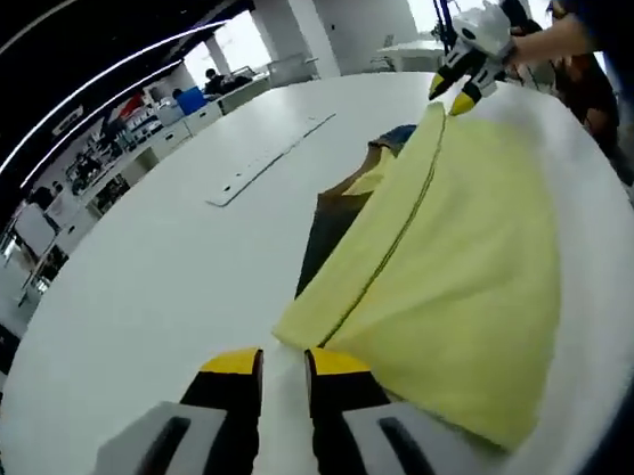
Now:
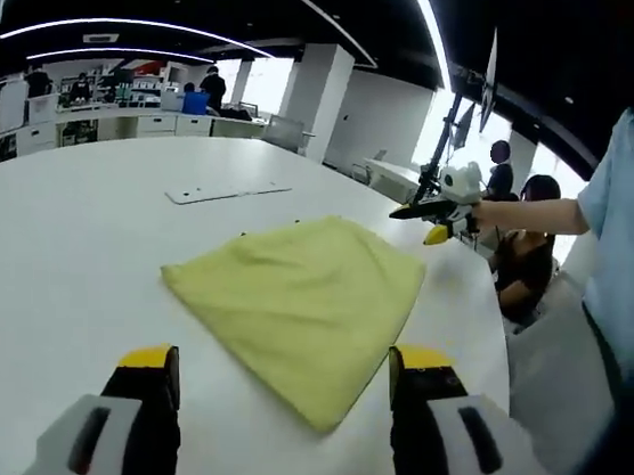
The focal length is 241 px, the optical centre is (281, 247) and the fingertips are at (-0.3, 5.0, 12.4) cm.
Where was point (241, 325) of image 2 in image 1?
[385, 345]
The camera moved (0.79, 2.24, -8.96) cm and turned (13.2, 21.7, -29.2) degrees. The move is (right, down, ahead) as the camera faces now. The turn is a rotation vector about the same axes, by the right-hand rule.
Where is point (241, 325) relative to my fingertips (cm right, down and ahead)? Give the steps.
Match in image 1: (385, 345)
Lens distortion: too large to triangulate
Depth by eye ≈ 19.0 cm
Right of the camera ≈ -3.3 cm
Down from the camera ≈ 6.4 cm
Offset = (right, down, depth) − fingertips = (-3.3, 6.4, 19.0) − (-0.3, 5.0, 12.4) = (-3.0, 1.4, 6.6) cm
Between the fingers? no
